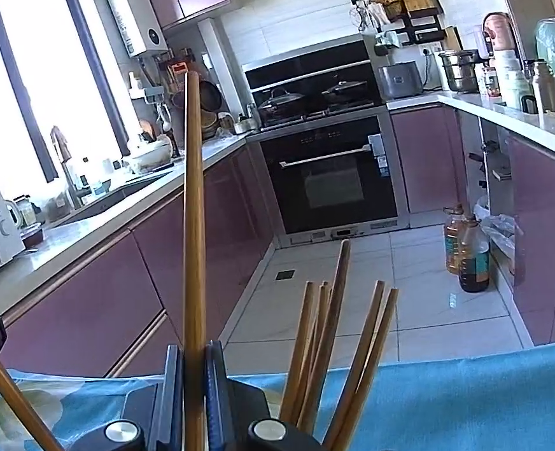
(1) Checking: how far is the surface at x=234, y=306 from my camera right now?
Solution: roughly 1.90 m
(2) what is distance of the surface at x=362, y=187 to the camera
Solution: roughly 2.40 m
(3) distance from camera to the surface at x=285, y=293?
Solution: roughly 2.08 m
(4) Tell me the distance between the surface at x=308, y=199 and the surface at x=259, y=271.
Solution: roughly 0.57 m
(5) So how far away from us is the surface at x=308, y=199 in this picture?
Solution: roughly 2.51 m
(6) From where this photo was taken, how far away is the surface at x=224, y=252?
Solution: roughly 1.90 m
